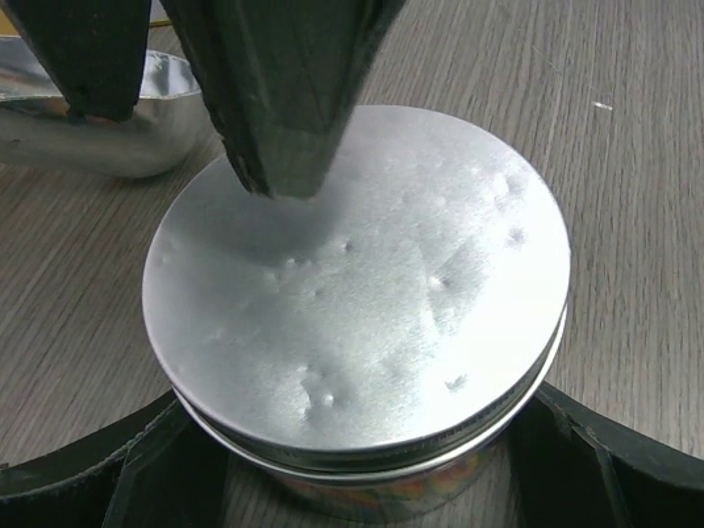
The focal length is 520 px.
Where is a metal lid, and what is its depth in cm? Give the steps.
Pixel: (341, 328)
Edge pixels: (162, 365), (560, 216)
Apparent span = √((560 − 162)² + (365 − 216)²) = 425 px
Real span ≈ 7.8 cm
Depth = focal length × real span / apparent span = 520 × 7.8 / 425 = 9.5 cm
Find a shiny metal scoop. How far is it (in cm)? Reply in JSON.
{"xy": [17, 121], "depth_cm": 14.5}
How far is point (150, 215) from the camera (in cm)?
19.3
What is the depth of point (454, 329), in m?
0.089
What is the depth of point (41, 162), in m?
0.163
